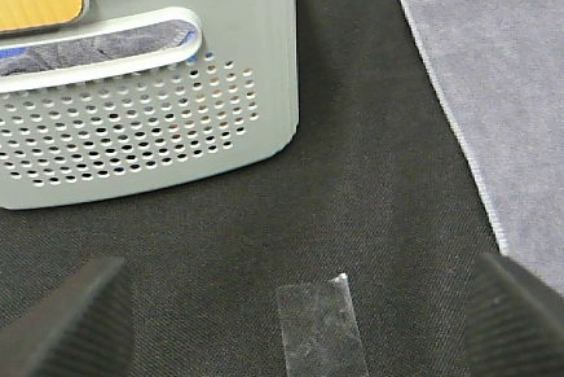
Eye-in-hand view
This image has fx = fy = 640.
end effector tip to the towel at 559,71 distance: 43.3 cm.
